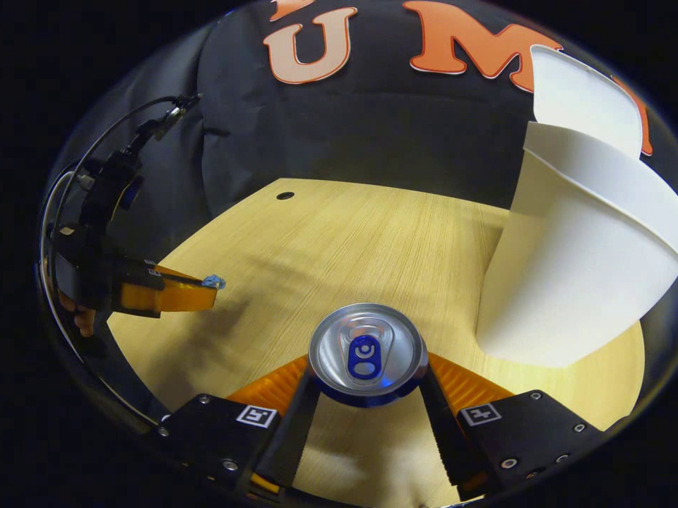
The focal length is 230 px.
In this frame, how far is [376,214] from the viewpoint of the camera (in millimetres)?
511

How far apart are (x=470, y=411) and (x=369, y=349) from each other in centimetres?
6.4

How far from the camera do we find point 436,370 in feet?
0.348

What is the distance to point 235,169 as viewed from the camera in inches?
26.91

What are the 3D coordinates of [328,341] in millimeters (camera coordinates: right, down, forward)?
(-7, 54, 117)

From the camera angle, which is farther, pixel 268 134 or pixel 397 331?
pixel 268 134

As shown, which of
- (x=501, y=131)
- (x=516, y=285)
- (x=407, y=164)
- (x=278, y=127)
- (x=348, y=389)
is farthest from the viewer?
(x=278, y=127)

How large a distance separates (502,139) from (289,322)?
0.583 metres

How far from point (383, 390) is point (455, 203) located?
549mm

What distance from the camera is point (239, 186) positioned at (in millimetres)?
726

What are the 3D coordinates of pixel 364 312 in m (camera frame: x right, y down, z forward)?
(0.014, 0.038, 0.125)

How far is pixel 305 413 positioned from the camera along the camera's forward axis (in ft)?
0.289

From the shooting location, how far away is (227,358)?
26.2cm

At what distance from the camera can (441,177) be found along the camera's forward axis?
0.508 meters

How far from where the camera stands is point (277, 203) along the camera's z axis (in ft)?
2.047

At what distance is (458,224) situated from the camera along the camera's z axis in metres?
0.442

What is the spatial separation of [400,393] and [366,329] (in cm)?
4.6

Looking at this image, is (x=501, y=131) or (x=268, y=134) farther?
(x=268, y=134)

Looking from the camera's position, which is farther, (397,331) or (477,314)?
(477,314)

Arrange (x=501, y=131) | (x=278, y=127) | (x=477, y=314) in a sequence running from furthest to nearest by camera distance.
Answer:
1. (x=278, y=127)
2. (x=501, y=131)
3. (x=477, y=314)

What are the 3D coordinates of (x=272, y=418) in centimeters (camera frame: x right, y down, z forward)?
(-2.9, 7.3, 6.5)

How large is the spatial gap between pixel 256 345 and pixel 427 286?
0.895ft

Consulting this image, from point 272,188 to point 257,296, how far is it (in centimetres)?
51.3
